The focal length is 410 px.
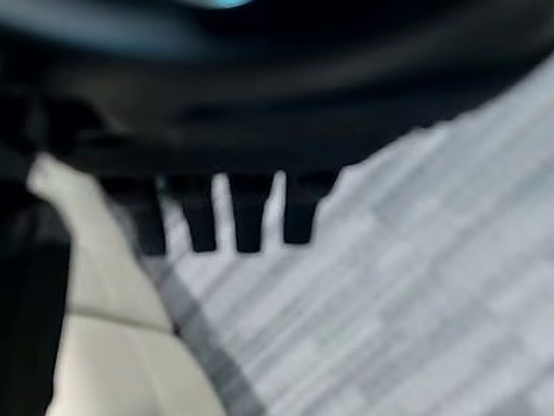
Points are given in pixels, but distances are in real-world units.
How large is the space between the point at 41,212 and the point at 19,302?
1.5 cm

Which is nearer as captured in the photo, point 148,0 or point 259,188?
point 148,0

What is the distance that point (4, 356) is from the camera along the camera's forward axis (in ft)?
0.208

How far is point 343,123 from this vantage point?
0.229 ft

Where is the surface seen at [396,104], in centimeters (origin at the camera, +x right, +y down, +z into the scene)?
(1.8, -1.5, 6.6)

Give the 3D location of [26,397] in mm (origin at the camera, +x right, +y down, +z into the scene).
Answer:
(-48, 36, 72)

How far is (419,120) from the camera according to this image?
0.071m

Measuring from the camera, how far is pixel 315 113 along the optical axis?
6.5cm

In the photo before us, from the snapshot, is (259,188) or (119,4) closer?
(119,4)

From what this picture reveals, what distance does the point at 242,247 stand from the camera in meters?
0.130

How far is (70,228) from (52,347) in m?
0.024

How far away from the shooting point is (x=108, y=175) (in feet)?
0.262

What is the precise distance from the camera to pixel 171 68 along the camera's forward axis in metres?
0.054

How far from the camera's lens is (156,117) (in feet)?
0.202

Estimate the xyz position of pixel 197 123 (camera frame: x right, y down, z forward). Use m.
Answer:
(-0.012, -0.013, 0.065)

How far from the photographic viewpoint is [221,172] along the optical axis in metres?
0.086

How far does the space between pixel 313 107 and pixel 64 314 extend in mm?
60

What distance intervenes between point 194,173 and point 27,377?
5.0 centimetres
